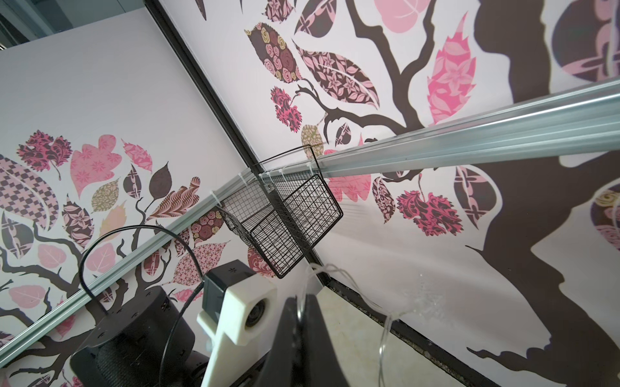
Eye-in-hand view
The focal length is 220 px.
- sensor-to-spot at pixel 319,14 distance (metres): 0.257
- the spot at pixel 501,347 distance from lens (metres): 0.341
- lens-to-spot at pixel 393,62 distance (metres): 0.229
